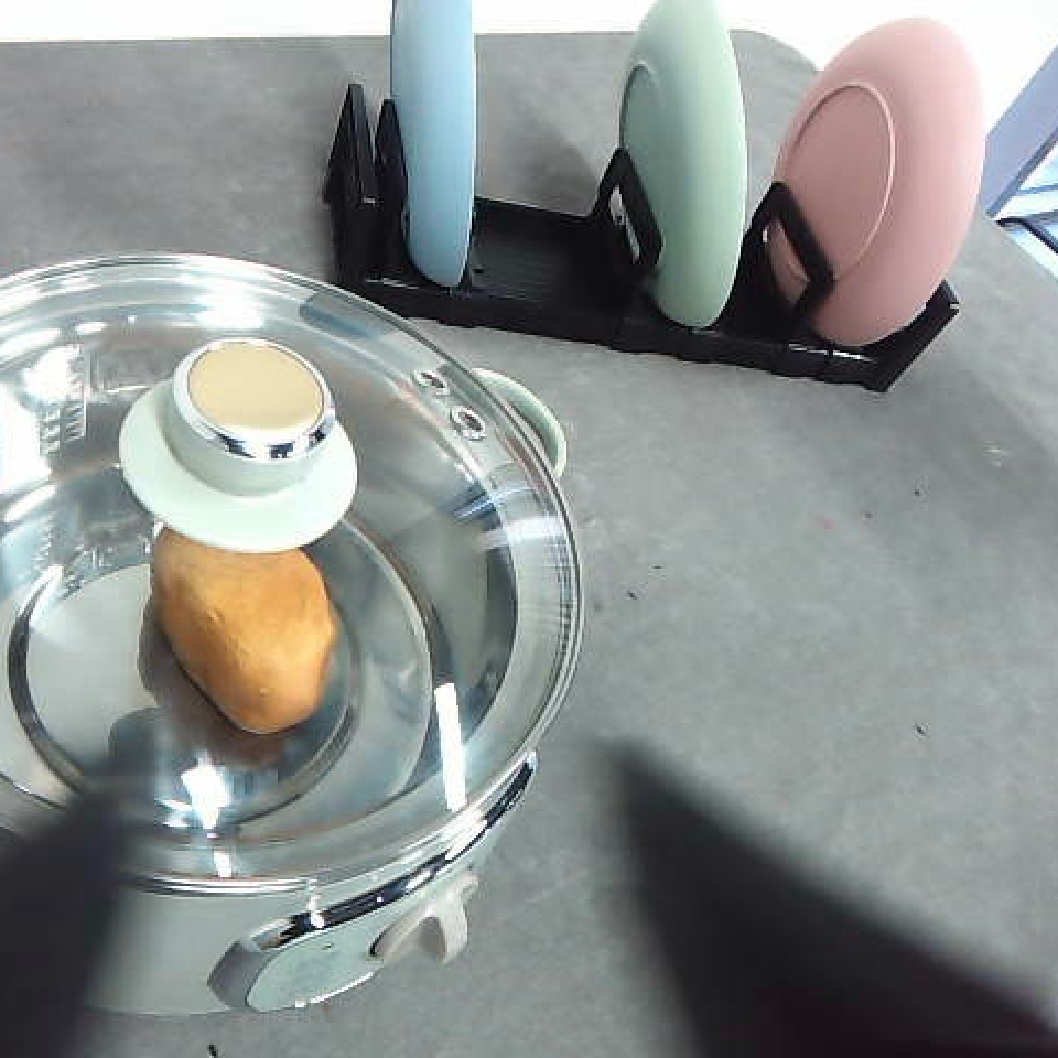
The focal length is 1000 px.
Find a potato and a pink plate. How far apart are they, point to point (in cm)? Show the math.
Potato: at (245, 629), depth ≈ 34.4 cm
Pink plate: at (878, 175), depth ≈ 60.2 cm
Difference in the image plane ≈ 42.0 cm
Depth difference = 60.2 - 34.4 = 25.8 cm
Straight-line distance = √(difference in the image plane² + depth difference²) = √(42.0² + 25.8²) = 49.3 cm
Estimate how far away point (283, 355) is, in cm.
29.2
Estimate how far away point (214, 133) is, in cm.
70.2
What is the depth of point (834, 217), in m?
0.653
